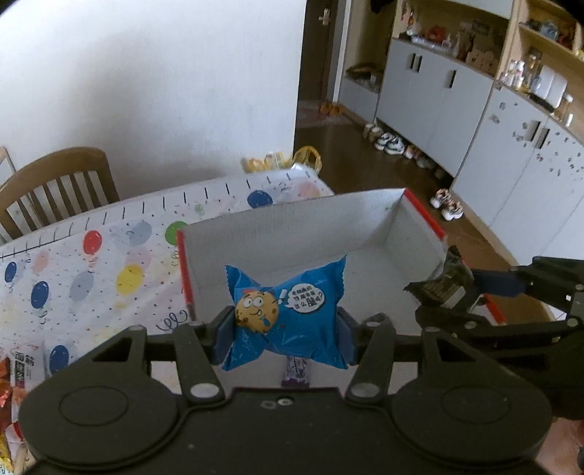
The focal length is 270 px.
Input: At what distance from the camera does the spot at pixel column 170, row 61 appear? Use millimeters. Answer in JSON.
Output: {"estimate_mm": 725}
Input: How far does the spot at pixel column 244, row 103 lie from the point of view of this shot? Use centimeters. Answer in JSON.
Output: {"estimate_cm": 98.0}
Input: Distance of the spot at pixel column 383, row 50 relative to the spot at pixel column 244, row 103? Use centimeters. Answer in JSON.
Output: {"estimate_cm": 205.5}
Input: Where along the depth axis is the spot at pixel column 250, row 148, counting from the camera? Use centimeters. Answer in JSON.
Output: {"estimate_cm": 115.5}
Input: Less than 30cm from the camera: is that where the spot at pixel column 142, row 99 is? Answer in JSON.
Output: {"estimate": false}
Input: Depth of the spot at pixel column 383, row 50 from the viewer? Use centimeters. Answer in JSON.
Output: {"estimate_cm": 202.4}
